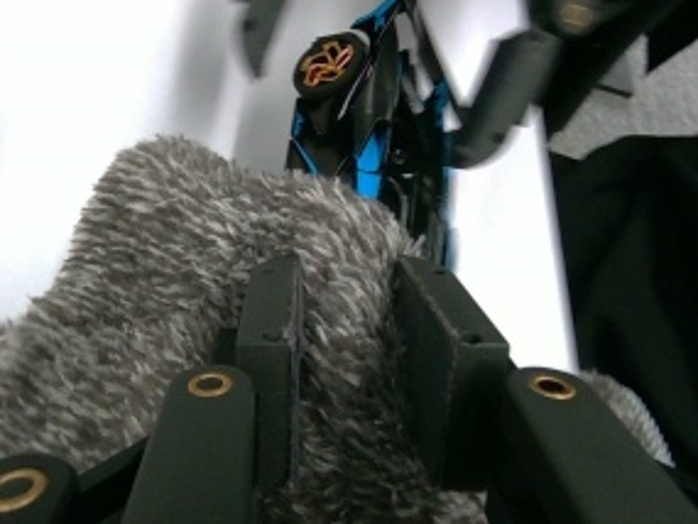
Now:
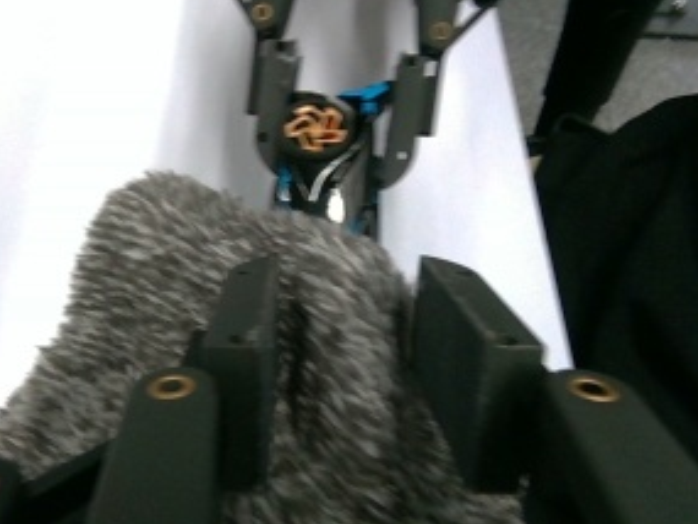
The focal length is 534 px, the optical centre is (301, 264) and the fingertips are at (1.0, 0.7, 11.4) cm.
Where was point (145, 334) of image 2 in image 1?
[146, 288]
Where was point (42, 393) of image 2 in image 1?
[34, 339]
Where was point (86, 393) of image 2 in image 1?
[80, 345]
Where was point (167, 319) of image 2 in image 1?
[170, 272]
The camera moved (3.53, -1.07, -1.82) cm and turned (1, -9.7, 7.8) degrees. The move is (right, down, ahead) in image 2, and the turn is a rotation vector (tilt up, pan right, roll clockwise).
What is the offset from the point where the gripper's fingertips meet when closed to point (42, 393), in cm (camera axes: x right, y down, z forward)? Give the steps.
Same point in image 1: (34, 339)
Lens distortion: small
Without the rotation = (34, 339) rotated by (-1, 9.7, -7.8) degrees = (150, 371)
Parallax in x = 150 − 42 = 108 px
Pixels from centre = 150 − 301 = -151 px
Depth = (focal length × move right − pixels from centre × move ahead) ÷ parallax = (534 × 3.53 − (-151) × (-1.82)) ÷ 108 = (1885.02 − 274.82) ÷ 108 = 1610.2 ÷ 108 = 14.9 cm
Right of the camera = (x − centre x) × depth ÷ focal length = (42 − 301) × 14.9 ÷ 534 = -7.2 cm
Down from the camera = (y − centre y) × depth ÷ focal length = (393 − 264) × 14.9 ÷ 534 = 3.6 cm
Offset = (right, down, depth) − fingertips = (-7.2, 3.6, 14.9) − (1.0, 0.7, 11.4) = (-8.2, 2.9, 3.5) cm
Between the fingers? no
